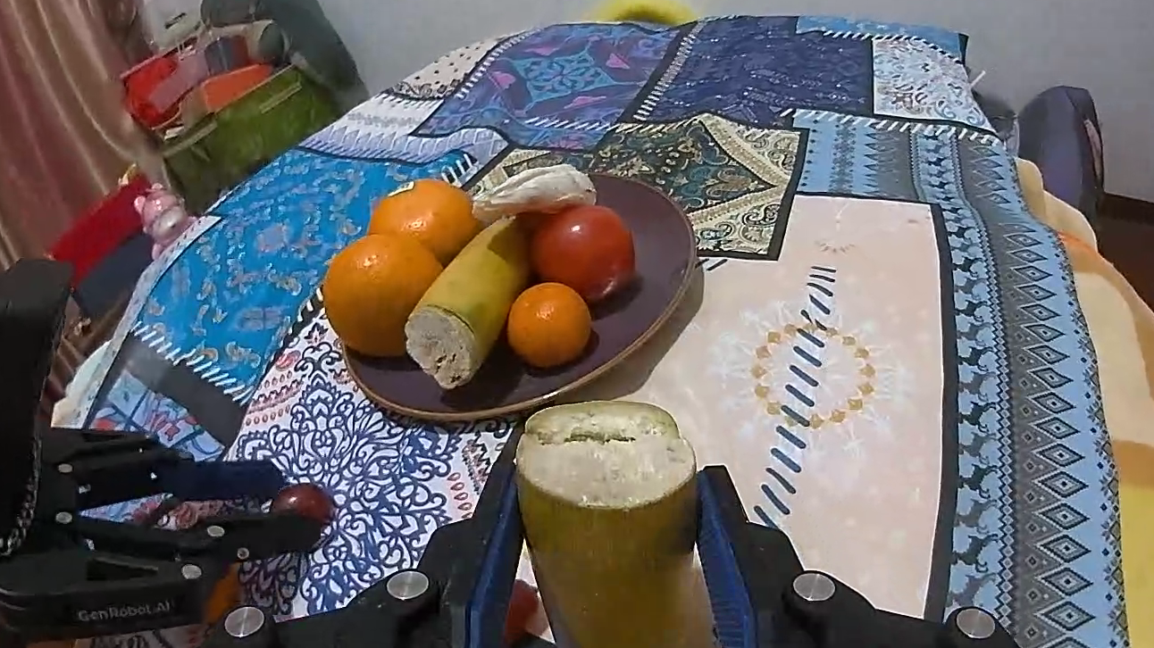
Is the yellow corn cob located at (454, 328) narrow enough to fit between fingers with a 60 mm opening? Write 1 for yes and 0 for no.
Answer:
1
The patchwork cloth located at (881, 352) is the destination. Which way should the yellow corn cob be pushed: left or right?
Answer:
Right
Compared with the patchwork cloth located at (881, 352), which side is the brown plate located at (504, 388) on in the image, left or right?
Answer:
Left
